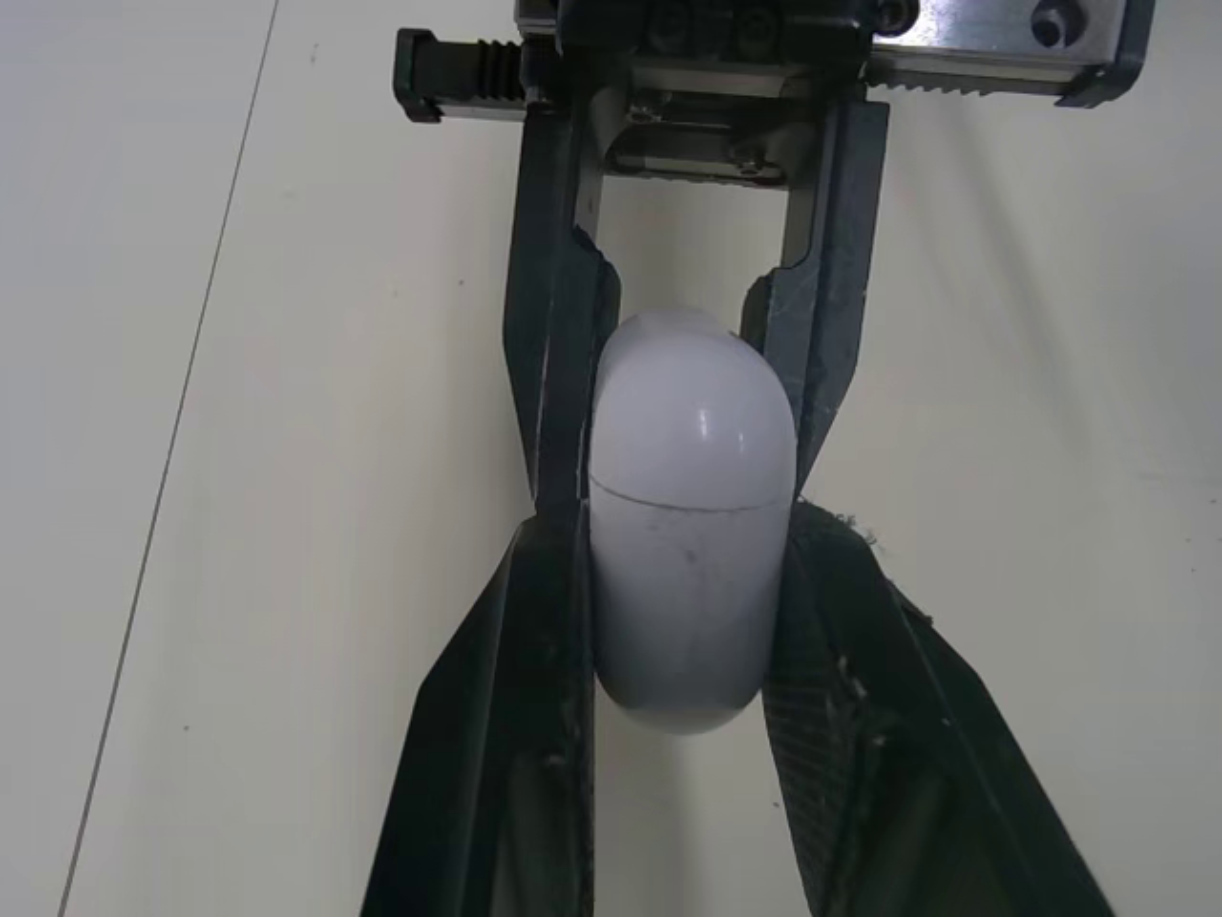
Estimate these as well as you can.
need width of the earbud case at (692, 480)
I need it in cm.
Just about 2.0 centimeters.
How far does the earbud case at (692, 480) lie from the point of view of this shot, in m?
0.071 meters or so.
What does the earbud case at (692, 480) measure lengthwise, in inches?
It's about 1.8 inches long.
